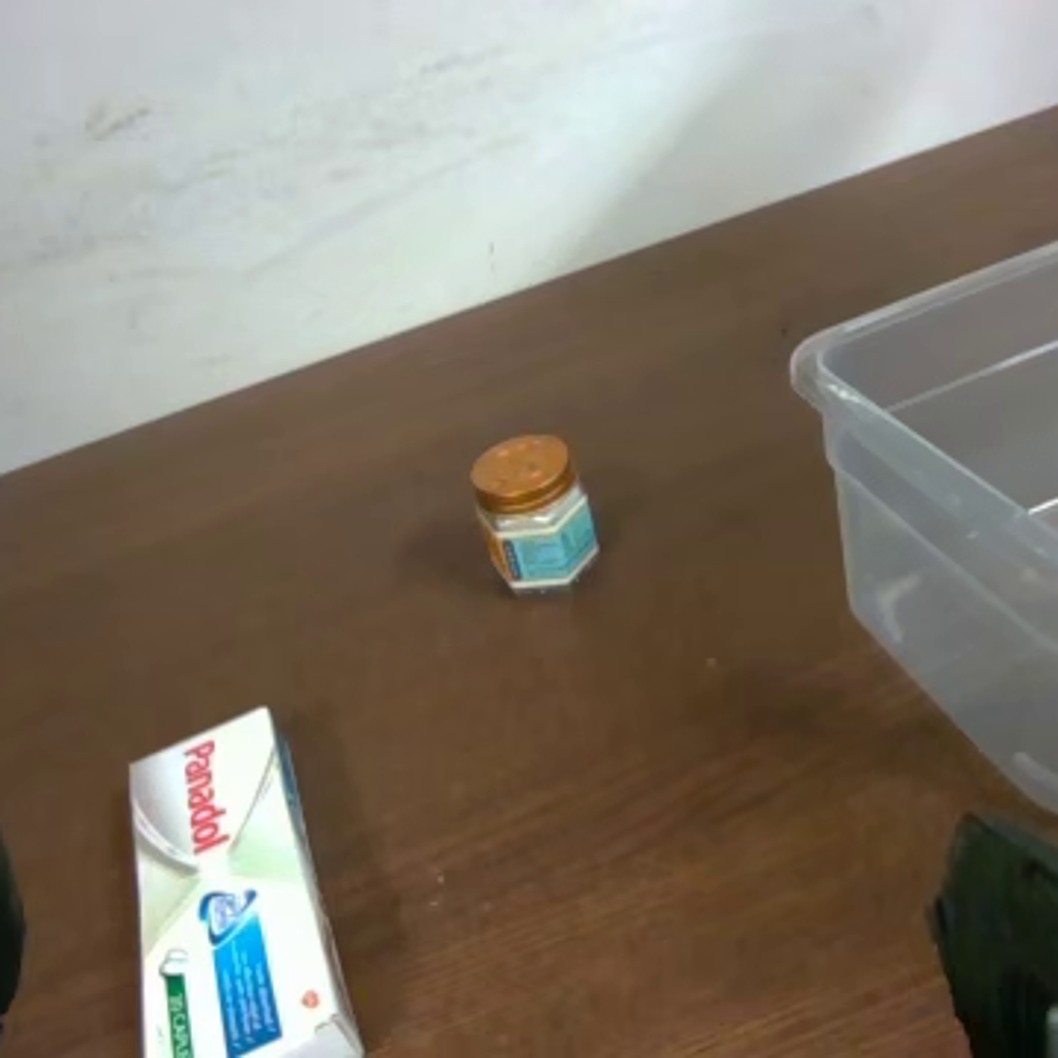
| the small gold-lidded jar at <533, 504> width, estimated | 4.1 cm |
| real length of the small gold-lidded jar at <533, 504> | 6.1 cm |
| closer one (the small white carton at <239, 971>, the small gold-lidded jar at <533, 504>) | the small white carton |
